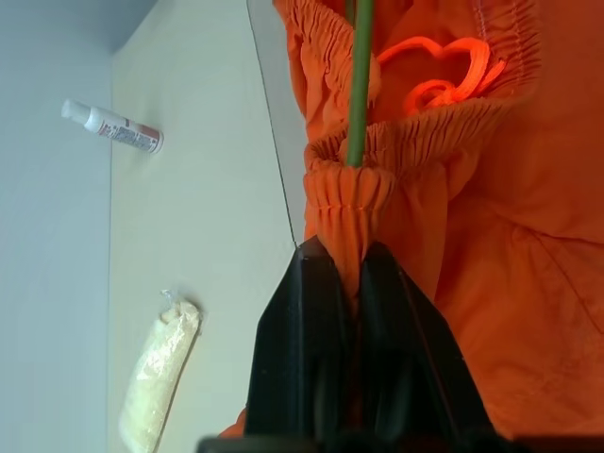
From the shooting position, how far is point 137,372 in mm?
437

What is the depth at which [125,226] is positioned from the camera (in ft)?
2.016

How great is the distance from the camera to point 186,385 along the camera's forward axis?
16.81 inches

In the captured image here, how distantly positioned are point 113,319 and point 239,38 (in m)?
0.457

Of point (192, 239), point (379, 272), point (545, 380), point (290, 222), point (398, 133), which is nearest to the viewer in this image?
point (379, 272)

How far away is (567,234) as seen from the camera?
0.652 ft

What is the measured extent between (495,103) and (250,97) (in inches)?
15.01

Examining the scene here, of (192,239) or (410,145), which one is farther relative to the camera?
(192,239)

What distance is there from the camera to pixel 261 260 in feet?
1.271

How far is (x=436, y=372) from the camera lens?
6.1 cm

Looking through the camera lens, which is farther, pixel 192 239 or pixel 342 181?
pixel 192 239

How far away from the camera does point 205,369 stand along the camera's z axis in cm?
41.1

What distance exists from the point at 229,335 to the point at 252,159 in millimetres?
195

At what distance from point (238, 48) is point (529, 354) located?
469mm

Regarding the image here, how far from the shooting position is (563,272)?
19.7 centimetres

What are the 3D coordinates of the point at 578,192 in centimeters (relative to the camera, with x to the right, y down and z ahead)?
(15.0, -2.0, 20.1)

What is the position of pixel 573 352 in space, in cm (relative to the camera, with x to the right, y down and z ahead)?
(13.5, 6.2, 18.5)

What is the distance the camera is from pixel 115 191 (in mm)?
664

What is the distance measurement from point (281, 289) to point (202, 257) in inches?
15.79

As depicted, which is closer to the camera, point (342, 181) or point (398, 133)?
point (342, 181)

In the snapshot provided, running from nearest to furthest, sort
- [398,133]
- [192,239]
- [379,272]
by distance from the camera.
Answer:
[379,272]
[398,133]
[192,239]

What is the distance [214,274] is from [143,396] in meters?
0.165

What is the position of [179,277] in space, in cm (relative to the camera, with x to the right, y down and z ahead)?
(-15.8, 6.3, 47.9)
